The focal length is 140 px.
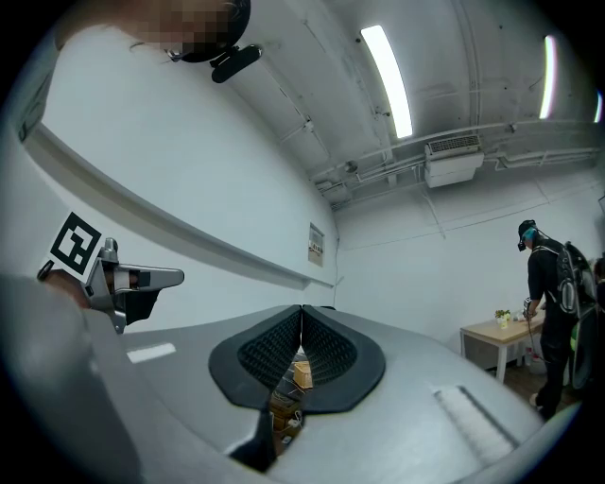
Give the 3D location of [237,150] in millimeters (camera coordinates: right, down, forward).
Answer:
(-578, -762, 1083)

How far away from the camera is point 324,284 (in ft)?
6.550

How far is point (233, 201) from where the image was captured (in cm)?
99.7

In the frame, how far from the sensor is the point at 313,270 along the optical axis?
5.702 feet

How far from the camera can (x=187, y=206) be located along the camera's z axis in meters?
0.708

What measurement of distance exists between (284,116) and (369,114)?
1.090 meters

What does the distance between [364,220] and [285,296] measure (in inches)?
72.97

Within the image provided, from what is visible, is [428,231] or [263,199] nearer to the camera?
[263,199]

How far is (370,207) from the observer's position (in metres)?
2.443

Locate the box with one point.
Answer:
(301, 373)

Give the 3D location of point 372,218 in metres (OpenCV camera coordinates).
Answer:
(1.219, -0.317, 2.336)

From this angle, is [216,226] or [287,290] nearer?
[216,226]

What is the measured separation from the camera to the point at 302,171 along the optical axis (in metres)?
2.034

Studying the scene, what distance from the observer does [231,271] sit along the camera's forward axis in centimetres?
102.7

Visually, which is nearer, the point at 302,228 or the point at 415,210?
the point at 302,228

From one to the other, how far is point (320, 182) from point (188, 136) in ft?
6.312

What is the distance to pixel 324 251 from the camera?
6.873ft

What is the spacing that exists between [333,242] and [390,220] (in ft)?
3.422
